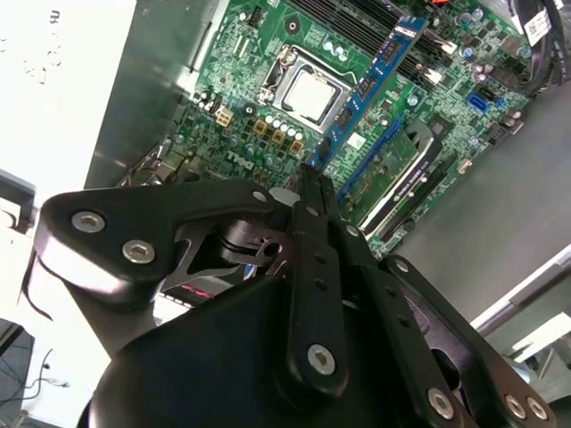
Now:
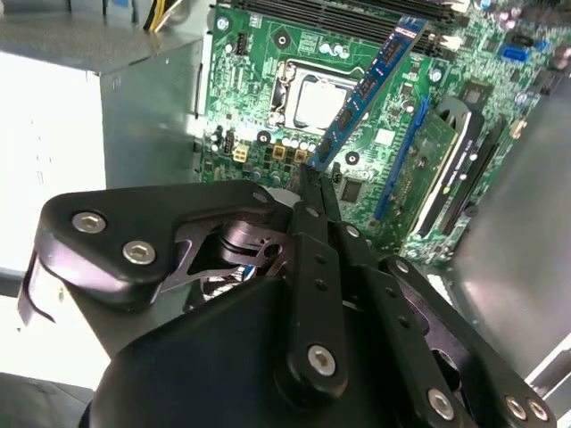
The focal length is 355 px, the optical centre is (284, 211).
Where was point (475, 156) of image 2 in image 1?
[425, 179]
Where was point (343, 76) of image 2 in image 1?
[336, 75]
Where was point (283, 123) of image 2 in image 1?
[271, 101]
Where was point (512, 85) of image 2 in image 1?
[469, 128]
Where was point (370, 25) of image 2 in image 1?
[372, 38]
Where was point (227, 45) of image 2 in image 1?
[242, 14]
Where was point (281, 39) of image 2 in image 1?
[292, 25]
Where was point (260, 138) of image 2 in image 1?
[246, 109]
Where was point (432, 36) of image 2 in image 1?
[419, 66]
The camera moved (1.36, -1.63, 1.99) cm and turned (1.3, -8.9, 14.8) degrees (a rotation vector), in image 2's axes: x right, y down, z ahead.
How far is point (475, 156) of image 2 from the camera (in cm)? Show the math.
Match in image 1: (425, 179)
Lens distortion: small
With the camera's turn undone = (425, 179) rotated by (-1.3, 8.9, -14.8) degrees = (479, 140)
Shift in y = 140 - 156 = -16 px
Pixels from centre = 140 - 211 = -71 px
Depth = (focal length × move down - pixels from centre × move ahead) / shift = (355 × (-1.63) - (-71) × 1.99) / (-16) = (-578.65 - (-141.29)) / (-16) = -437.36 / (-16) = 27.3 cm
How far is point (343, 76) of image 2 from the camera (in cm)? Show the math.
Match in image 1: (336, 75)
Lens distortion: small
With the camera's turn undone = (336, 75) rotated by (-1.3, 8.9, -14.8) degrees = (356, 64)
Shift in x = 356 - 343 = 13 px
Pixels from centre = 356 - 284 = 72 px
Depth = (focal length × move right - pixels from centre × move ahead) / shift = (355 × 1.36 - 72 × 1.99) / 13 = (482.8 - 143.28) / 13 = 339.52 / 13 = 26.1 cm
